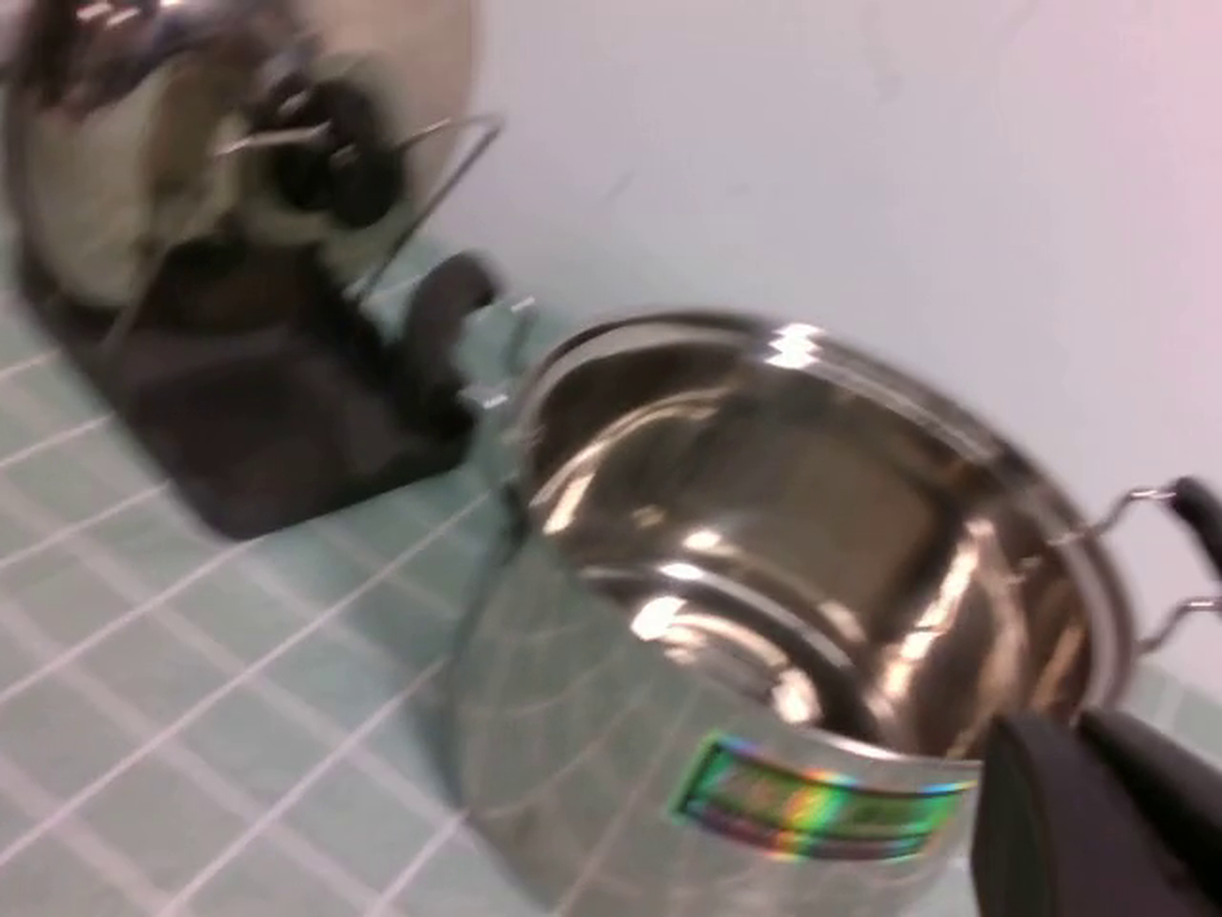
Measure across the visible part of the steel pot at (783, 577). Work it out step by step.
Physical span ≈ 21.1 cm
Edge pixels: (483, 594), (1128, 672)
Span in the image = √((1128 − 483)² + (672 − 594)²) = 650 px
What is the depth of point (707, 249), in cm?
66.0
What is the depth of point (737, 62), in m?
0.60
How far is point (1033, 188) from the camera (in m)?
0.56
